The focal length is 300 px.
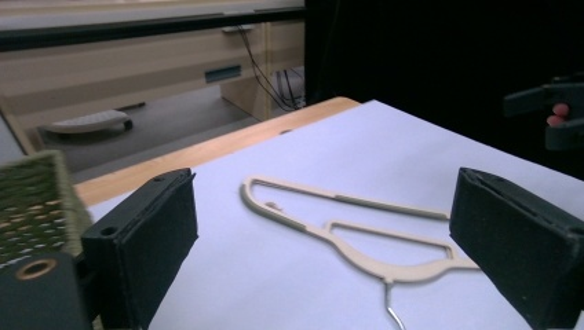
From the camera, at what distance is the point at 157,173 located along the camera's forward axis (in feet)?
1.63

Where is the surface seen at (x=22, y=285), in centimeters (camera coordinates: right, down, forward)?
(-4.9, 2.2, 5.4)

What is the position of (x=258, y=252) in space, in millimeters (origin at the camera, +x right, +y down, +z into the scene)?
(-40, 102, 348)

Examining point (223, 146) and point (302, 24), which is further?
point (302, 24)

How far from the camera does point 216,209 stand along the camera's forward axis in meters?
0.40

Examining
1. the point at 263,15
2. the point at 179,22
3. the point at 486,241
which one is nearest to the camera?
the point at 486,241

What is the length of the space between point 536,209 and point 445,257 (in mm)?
321

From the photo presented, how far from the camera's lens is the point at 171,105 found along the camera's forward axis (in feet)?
6.86

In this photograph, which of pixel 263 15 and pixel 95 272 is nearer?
pixel 95 272

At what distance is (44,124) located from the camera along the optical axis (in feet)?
3.91

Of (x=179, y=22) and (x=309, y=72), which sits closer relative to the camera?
(x=179, y=22)

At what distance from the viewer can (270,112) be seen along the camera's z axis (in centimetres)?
189.7

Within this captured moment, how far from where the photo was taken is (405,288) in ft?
1.03

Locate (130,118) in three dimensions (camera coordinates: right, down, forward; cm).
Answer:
(-97.6, -27.8, 178.8)

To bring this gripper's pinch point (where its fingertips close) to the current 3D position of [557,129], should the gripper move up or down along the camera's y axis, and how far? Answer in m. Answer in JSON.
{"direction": "up", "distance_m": 0.039}

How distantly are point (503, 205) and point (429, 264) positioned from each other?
11.80 inches

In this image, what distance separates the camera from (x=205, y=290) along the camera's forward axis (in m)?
0.31

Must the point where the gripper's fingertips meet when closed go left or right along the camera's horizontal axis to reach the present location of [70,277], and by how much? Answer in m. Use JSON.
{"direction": "left", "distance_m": 0.051}

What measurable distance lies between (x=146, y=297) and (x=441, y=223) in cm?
40.1

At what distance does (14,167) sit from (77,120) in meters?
1.64

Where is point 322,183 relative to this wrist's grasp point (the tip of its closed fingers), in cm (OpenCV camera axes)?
(3.7, 2.1, 34.3)

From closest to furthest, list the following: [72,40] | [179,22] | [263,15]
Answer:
[72,40], [179,22], [263,15]

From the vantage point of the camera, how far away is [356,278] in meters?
0.32

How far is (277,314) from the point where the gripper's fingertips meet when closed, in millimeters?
223

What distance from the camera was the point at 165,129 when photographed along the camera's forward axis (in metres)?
1.80

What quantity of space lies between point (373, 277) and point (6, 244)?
0.38 metres

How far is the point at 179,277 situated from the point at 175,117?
179.2cm
